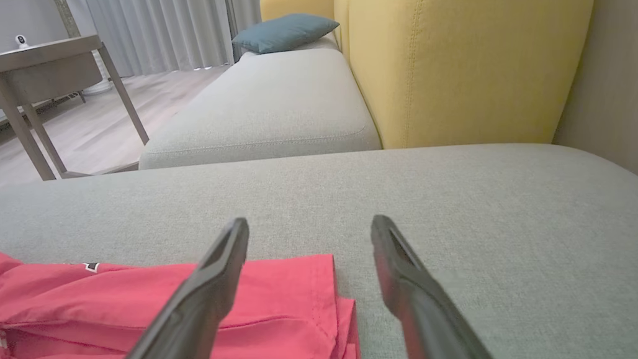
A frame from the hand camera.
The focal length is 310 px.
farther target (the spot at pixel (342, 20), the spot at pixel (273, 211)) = the spot at pixel (342, 20)
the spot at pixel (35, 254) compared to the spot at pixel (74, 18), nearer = the spot at pixel (35, 254)
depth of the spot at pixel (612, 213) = 311 mm
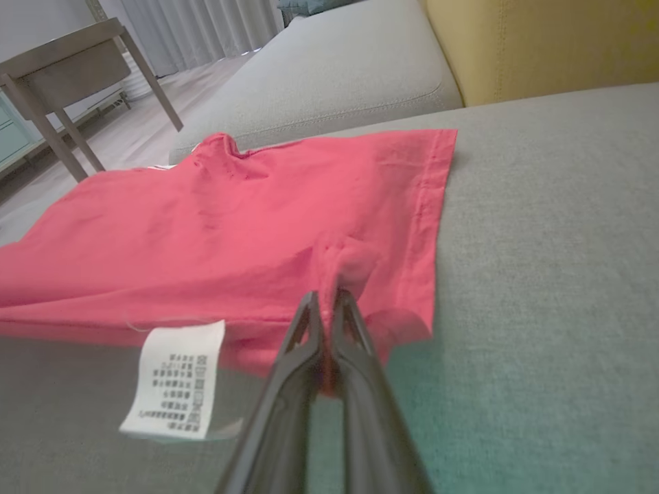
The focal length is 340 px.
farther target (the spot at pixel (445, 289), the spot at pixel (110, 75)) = the spot at pixel (110, 75)
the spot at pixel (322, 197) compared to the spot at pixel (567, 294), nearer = the spot at pixel (567, 294)
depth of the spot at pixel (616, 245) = 181 mm
